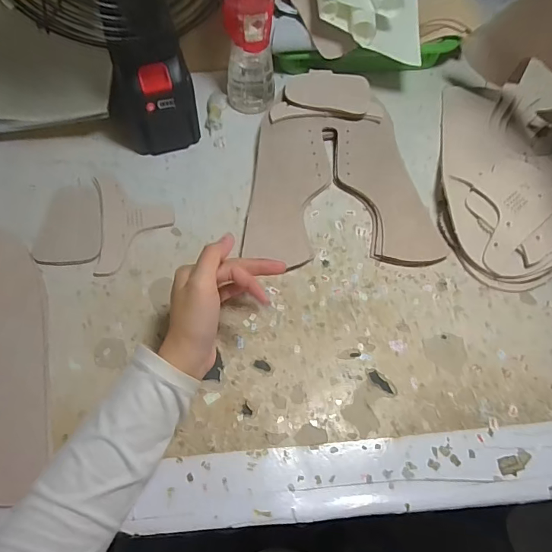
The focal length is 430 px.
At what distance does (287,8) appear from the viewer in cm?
54.5

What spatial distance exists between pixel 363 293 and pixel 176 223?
0.219 m

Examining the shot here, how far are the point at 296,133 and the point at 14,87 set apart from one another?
341 mm

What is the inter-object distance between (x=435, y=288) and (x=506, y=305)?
0.246 feet

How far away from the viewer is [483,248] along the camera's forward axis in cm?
44.8

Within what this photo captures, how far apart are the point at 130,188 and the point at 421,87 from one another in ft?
1.324

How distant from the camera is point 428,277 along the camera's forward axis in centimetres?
45.8

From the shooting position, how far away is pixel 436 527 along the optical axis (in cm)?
98.6

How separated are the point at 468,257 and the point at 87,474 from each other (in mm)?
409

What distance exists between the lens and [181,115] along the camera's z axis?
1.614 ft

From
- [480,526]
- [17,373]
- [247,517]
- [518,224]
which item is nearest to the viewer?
[247,517]

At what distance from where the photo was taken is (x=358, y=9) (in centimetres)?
51.5

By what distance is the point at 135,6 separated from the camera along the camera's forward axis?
416 millimetres

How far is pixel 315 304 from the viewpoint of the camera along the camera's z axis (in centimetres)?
44.0

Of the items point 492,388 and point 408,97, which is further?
point 408,97

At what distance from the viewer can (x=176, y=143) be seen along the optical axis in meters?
0.518

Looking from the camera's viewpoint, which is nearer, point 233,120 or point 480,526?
point 233,120

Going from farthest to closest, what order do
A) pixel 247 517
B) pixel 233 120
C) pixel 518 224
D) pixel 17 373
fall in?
1. pixel 233 120
2. pixel 518 224
3. pixel 17 373
4. pixel 247 517

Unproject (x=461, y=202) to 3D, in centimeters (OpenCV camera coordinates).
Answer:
(19.9, -7.6, 46.5)

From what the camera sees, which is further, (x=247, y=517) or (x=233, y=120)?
(x=233, y=120)

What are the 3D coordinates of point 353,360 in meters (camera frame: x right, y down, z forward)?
(0.076, 0.084, 0.409)

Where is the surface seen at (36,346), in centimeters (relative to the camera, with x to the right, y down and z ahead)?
(-23.1, 6.9, 40.6)

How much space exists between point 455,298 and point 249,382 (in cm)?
23.3
